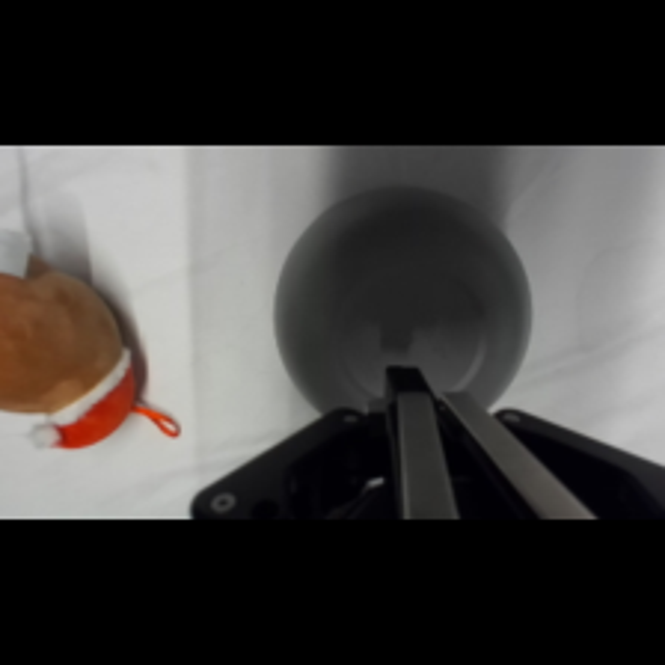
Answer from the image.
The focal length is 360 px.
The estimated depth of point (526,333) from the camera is 21.9 cm.
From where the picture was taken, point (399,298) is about 19.4 cm away.
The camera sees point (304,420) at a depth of 28.0 cm.
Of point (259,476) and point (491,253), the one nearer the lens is point (259,476).
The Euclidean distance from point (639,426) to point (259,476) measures 31.4 cm.
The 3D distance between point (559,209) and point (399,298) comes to 13.8 cm.
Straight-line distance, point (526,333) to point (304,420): 16.7 cm.
